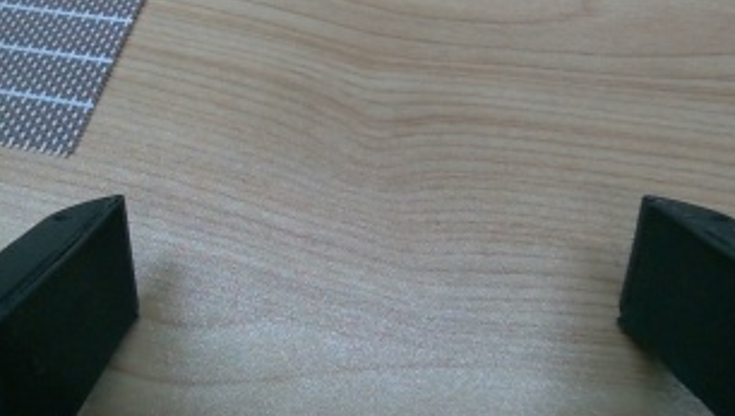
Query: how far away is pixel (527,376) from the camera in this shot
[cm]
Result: 9.6cm.
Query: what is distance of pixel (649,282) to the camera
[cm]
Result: 8.4cm.
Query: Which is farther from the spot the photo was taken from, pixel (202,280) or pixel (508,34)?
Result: Pixel (508,34).
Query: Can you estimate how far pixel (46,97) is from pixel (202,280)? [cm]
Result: 5.9cm.
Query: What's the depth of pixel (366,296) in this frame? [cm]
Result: 10.0cm.
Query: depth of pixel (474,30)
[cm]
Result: 12.8cm.
